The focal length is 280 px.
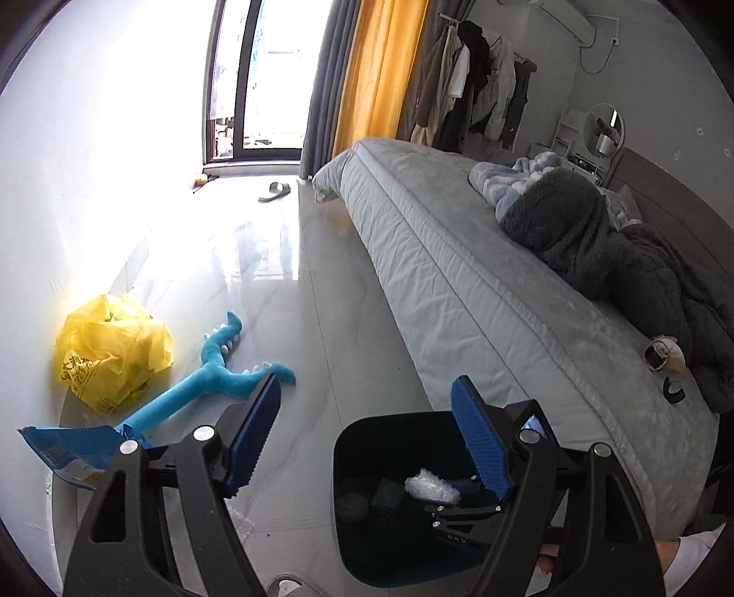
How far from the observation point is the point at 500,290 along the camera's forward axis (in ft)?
1.15

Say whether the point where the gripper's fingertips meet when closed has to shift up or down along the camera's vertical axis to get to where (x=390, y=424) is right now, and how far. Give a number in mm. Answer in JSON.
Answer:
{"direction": "down", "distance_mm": 122}

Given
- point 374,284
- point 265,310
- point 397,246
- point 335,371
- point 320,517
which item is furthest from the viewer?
point 374,284

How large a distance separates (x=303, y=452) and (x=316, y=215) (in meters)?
1.11

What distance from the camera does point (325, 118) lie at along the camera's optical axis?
1.44 meters

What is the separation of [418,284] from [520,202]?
9.35 inches

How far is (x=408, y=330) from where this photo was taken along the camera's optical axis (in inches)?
21.49

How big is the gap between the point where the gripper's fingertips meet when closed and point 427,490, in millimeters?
222

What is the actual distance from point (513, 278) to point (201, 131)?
2.09 metres

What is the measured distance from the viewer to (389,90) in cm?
142.3

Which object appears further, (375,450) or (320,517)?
(320,517)

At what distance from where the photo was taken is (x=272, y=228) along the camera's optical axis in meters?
1.19

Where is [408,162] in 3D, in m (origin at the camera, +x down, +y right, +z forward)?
(-0.402, 0.121, 0.722)

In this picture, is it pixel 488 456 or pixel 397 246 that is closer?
pixel 488 456

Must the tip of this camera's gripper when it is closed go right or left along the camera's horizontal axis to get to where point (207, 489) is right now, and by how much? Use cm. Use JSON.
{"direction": "left", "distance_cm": 3.9}

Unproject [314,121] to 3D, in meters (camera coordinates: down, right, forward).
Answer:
(-1.114, -0.308, 1.447)

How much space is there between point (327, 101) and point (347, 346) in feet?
4.82

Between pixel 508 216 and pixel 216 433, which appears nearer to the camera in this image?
pixel 216 433

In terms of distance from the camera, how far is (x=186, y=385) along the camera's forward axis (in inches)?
20.88

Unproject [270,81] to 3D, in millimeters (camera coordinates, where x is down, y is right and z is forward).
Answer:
(-1581, -674, 1454)

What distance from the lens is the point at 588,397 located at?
21.9cm

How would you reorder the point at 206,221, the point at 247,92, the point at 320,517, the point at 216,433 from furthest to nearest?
1. the point at 247,92
2. the point at 206,221
3. the point at 320,517
4. the point at 216,433

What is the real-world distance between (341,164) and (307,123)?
710 mm

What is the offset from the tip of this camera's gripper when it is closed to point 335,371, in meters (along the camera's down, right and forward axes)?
(0.138, -0.076, 0.582)

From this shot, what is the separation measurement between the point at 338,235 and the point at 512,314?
1001 mm

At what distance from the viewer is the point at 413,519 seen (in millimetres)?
436

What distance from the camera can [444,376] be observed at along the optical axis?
0.43 meters
